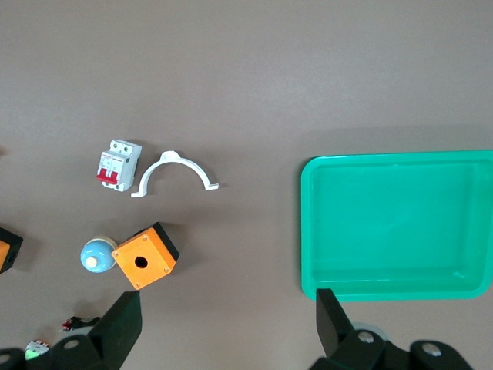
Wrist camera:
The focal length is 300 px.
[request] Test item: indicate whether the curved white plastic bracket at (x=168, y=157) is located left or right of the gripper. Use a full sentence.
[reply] To bring the tool in line with the curved white plastic bracket at (x=168, y=157), nudge it left.
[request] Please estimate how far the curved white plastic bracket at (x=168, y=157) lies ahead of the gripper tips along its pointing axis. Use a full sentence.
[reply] Counting only the direction the gripper points, the curved white plastic bracket at (x=168, y=157) is ahead of the jaw tips by 34.9 centimeters.
